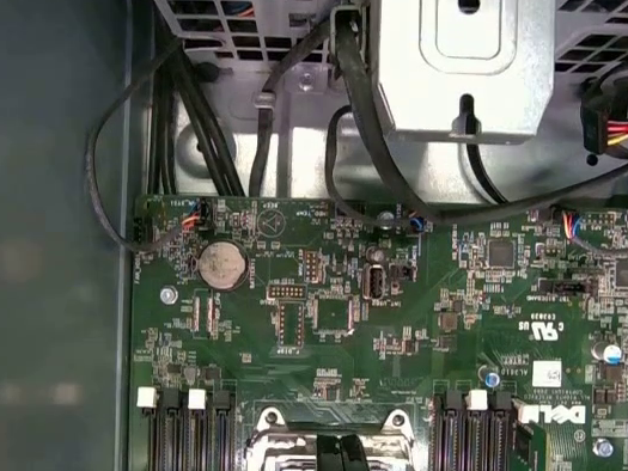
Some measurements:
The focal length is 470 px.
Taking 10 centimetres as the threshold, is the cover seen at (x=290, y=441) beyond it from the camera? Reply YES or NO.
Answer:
YES
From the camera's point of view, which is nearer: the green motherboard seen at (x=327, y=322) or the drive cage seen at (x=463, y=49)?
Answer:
the drive cage
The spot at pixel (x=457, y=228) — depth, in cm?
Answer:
21.0 centimetres
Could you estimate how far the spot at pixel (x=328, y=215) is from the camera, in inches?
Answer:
8.2 inches
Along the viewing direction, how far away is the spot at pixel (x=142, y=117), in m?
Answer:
0.220 metres
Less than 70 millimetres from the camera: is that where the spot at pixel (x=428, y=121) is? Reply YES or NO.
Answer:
NO
